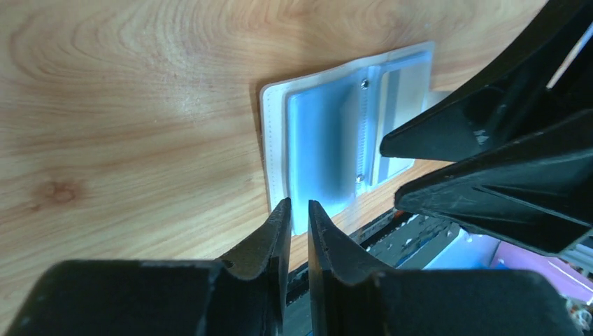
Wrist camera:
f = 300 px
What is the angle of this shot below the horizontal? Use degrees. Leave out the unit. 44
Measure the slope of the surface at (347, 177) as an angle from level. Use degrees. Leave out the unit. 2
